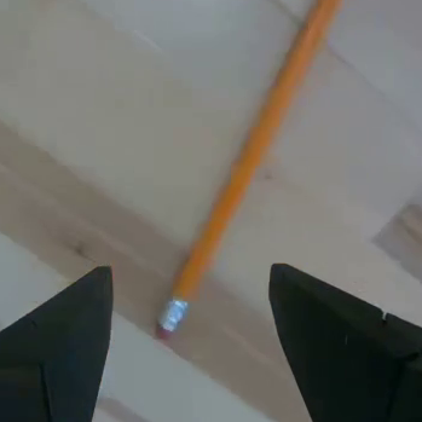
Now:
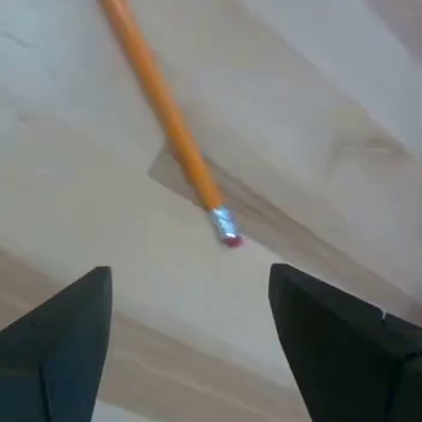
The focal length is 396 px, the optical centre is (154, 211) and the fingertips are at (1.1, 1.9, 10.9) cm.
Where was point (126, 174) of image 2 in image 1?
[351, 239]
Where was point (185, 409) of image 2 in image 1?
out of view
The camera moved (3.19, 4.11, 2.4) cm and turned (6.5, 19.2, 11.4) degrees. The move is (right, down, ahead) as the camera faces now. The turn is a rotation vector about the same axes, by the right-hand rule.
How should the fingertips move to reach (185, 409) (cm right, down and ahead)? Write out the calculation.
Match in image 1: out of view, so can't triangulate
Estimated depth ≈ 17.5 cm
Right of the camera = (x - centre x) · depth / focal length = (185 - 154) · 17.5 / 396 = 1.4 cm
Down from the camera = (y - centre y) · depth / focal length = (409 - 211) · 17.5 / 396 = 8.8 cm
From the fingertips = (right, down, depth) - fingertips = (1.4, 8.8, 17.5) - (1.1, 1.9, 10.9) = (0.3, 6.9, 6.6) cm
Between the fingers? no
